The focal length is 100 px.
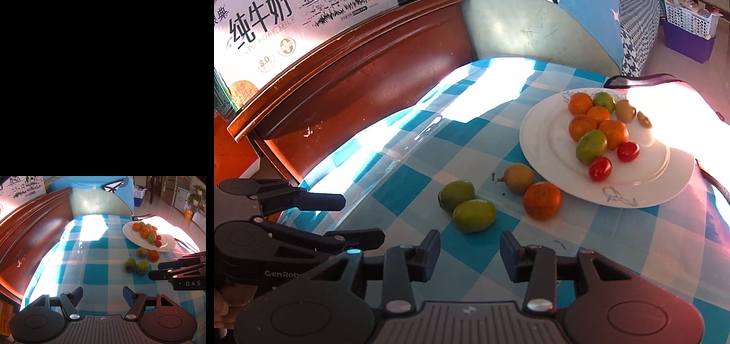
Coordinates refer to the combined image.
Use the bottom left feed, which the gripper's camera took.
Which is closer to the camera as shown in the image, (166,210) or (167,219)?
(167,219)

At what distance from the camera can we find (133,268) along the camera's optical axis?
0.208 m

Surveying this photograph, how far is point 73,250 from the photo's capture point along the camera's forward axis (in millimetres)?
280

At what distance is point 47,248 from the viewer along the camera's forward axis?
10.42 inches

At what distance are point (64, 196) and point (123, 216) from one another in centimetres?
30.2

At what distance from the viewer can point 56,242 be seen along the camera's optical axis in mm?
315

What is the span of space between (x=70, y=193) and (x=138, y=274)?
46.2 cm

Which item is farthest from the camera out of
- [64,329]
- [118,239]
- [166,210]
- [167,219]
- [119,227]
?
[166,210]

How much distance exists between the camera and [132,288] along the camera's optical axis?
0.194 m

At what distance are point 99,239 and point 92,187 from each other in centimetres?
26.6

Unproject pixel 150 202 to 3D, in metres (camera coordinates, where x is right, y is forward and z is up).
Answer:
(1.159, 1.809, 1.537)

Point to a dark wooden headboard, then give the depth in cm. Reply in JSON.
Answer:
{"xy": [32, 227], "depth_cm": 17.8}

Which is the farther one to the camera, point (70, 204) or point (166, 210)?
point (166, 210)

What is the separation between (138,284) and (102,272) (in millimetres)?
87

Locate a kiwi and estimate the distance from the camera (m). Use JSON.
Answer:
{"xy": [142, 252], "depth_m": 0.236}

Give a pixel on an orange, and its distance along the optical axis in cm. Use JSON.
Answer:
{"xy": [154, 256], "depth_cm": 22.3}

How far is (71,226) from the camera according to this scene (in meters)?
0.394

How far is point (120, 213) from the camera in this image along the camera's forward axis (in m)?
0.429

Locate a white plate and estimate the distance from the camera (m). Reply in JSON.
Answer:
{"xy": [129, 234], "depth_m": 0.302}

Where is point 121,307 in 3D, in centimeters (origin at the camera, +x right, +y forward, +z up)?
(3.4, 17.1, -8.1)

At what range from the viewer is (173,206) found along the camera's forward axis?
6.432 ft
